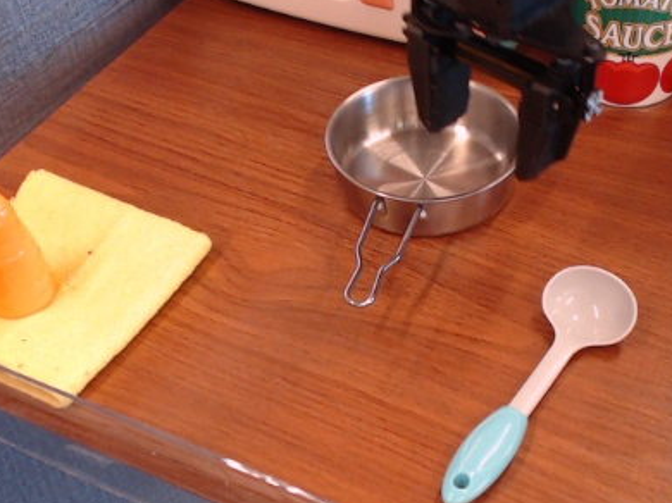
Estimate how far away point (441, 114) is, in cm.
47.5
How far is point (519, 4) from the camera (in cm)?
40.7
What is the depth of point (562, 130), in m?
0.444
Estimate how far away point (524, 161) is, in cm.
43.8
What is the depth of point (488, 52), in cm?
43.4
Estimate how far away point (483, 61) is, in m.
0.438
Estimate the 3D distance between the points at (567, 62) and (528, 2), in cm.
2.8
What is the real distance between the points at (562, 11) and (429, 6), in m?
0.060
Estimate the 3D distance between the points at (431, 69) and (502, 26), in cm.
5.1
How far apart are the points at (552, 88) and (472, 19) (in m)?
0.044
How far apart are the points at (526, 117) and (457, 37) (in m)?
0.051
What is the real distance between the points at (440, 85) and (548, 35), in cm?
6.9
